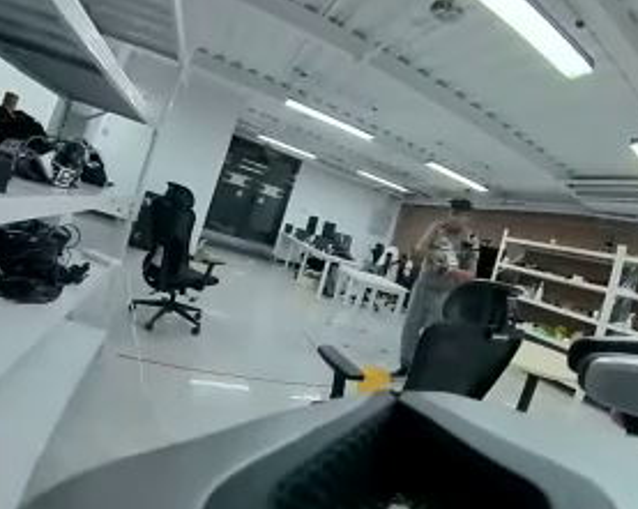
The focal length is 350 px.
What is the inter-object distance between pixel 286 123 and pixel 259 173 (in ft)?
2.758

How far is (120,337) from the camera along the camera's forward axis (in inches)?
95.07

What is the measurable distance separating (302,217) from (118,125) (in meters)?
3.144

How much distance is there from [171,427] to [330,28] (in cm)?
310.2

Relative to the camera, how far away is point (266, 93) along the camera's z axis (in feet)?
14.380

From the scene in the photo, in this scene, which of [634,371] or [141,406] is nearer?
[634,371]

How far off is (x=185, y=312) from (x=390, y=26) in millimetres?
2954

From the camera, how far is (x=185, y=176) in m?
5.231

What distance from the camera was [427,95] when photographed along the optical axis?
10.175 feet

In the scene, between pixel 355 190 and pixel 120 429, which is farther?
pixel 355 190

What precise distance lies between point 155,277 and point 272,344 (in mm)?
1157

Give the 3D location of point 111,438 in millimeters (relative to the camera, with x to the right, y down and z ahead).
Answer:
(-996, 862, 1485)

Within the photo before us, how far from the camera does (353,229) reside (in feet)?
16.493

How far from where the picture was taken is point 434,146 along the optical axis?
182.82 inches

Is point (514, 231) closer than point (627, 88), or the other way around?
point (627, 88)

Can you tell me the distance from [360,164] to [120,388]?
3.926m

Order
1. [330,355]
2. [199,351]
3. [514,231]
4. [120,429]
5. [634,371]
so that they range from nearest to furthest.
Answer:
[634,371], [330,355], [120,429], [199,351], [514,231]

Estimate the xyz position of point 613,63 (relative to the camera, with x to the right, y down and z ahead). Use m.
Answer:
(1.994, -1.331, 1.630)

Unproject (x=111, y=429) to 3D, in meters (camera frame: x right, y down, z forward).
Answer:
(-1.023, 0.844, 1.539)

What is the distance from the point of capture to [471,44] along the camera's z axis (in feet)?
7.432

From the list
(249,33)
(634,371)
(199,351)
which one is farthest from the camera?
(249,33)

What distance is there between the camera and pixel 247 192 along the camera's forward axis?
5.108m

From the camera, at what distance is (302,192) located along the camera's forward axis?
4.928m
